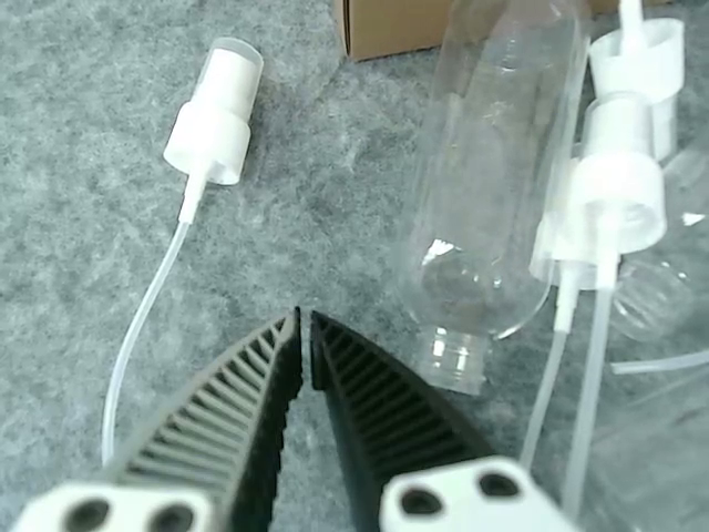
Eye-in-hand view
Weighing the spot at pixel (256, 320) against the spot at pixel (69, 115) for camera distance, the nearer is the spot at pixel (256, 320).
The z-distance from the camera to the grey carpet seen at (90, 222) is 15.7 centimeters.
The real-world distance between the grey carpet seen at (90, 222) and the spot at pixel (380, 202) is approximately 9.1 centimeters.
